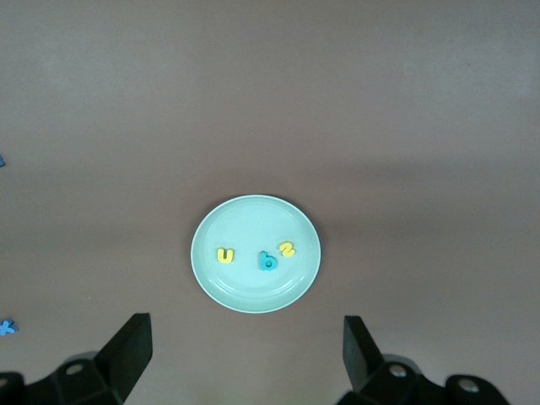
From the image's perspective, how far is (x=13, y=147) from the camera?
0.461 metres

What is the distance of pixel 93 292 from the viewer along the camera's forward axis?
1.742 ft

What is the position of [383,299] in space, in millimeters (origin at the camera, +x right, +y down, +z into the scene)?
(190, 164, 556)

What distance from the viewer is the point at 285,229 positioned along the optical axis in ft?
1.671

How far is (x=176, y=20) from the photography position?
0.425 m

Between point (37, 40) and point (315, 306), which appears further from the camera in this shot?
point (315, 306)

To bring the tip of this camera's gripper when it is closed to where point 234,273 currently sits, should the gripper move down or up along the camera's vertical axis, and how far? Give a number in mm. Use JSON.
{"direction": "down", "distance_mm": 53}

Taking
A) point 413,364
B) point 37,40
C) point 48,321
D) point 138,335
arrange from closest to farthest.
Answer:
1. point 138,335
2. point 37,40
3. point 48,321
4. point 413,364

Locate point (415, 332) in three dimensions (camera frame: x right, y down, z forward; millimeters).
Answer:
(255, 228, 577)

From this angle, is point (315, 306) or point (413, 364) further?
point (413, 364)

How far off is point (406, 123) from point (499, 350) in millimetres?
461

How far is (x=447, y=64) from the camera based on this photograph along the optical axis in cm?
45.5

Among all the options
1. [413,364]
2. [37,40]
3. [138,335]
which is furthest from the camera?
[413,364]

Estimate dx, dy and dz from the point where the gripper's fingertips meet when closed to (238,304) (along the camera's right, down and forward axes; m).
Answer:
(-0.044, 0.103, 0.366)

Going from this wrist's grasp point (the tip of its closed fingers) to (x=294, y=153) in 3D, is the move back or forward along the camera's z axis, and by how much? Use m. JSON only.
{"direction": "forward", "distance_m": 0.317}

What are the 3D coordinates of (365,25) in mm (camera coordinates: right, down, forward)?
(126, -240, 436)

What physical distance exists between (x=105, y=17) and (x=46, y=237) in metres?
0.333

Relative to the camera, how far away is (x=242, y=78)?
449mm

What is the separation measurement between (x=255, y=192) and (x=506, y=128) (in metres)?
0.388

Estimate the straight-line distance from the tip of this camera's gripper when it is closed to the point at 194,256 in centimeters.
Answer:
35.0

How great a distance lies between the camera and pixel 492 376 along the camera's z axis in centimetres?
60.8

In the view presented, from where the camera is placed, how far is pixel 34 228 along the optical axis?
1.627 ft

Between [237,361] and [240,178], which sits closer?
[240,178]

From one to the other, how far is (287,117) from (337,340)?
0.392 meters

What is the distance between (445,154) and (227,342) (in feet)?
1.550

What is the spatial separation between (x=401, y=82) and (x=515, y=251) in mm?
348

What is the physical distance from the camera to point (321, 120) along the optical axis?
1.538 feet
